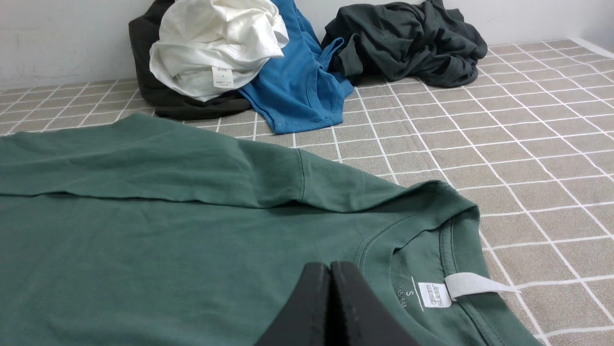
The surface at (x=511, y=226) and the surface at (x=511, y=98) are 26.4 cm apart.
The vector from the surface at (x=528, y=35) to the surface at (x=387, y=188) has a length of 51.6 cm.
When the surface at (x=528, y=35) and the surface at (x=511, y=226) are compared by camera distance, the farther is the surface at (x=528, y=35).
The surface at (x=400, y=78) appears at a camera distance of 63.9 cm.
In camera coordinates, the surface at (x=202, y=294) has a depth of 32.2 cm.
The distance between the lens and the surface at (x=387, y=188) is 39.7 cm.
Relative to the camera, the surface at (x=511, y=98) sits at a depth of 56.2 cm.
